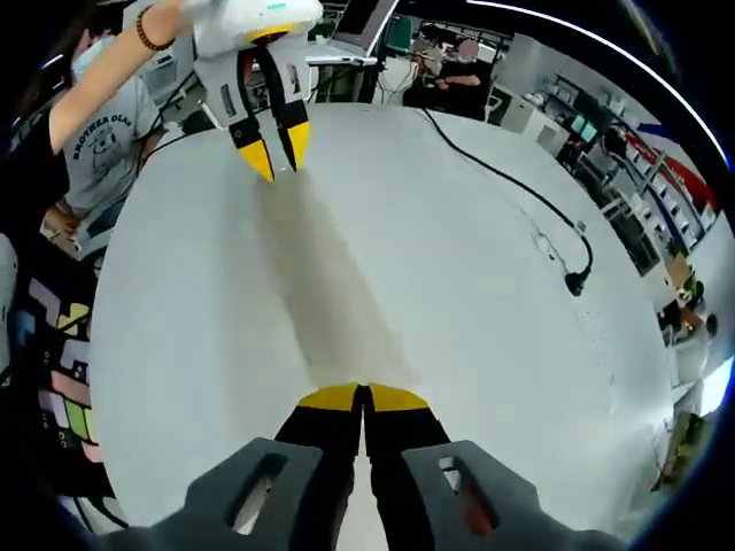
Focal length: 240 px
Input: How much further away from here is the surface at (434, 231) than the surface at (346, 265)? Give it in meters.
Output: 0.043 m
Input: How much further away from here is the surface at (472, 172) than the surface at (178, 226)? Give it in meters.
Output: 0.149 m
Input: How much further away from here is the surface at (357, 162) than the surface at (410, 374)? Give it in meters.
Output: 0.132 m
